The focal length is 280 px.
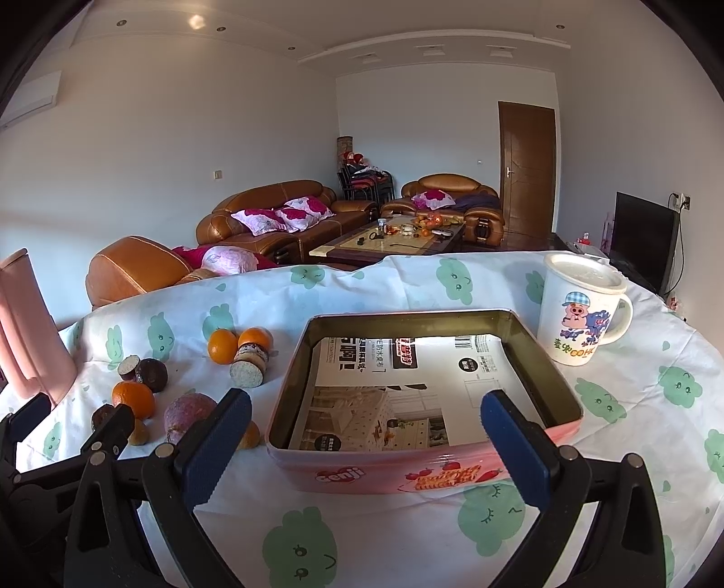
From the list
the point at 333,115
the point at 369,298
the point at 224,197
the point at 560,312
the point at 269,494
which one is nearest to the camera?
the point at 269,494

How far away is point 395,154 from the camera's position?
3.92 meters

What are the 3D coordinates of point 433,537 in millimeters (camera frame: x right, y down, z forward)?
(40, 132, 119)

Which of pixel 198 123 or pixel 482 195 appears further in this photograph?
pixel 482 195

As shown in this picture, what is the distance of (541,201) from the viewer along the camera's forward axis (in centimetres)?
340.2

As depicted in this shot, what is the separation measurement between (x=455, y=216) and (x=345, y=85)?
317.3 cm

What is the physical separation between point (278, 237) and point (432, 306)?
207.3 cm

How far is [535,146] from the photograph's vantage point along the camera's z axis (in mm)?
3036

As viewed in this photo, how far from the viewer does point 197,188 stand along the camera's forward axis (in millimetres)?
2166

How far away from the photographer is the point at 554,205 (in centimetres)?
333.0

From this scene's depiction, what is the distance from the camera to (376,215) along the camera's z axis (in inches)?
141.05

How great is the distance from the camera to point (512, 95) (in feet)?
9.05

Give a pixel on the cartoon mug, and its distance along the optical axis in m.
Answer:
(578, 312), 0.204 m

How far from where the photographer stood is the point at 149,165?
1606 millimetres

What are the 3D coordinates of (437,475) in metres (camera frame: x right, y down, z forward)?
(0.042, 0.095, 0.138)

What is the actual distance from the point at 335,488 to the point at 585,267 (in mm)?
321

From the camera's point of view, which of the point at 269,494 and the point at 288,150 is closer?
the point at 269,494

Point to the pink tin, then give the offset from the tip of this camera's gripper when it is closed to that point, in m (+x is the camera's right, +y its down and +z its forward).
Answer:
(534, 389), offset (0.146, 0.031, 0.073)

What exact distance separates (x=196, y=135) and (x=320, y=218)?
1668 mm
